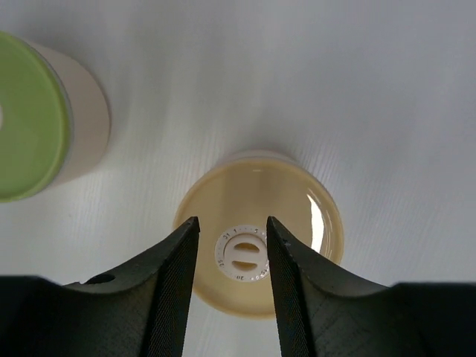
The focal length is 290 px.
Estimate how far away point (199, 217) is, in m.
0.195
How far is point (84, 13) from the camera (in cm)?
23.6
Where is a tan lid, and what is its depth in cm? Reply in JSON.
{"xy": [251, 187], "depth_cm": 18.8}
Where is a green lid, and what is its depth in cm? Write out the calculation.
Pixel: (33, 109)
Edges: (34, 51), (34, 193)
Span in pixels = 193 - 51 = 142 px
Physical span: about 9.2 cm
Depth = focal length * physical span / span in pixels = 290 * 9.2 / 142 = 18.8 cm
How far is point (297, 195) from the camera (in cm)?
18.8
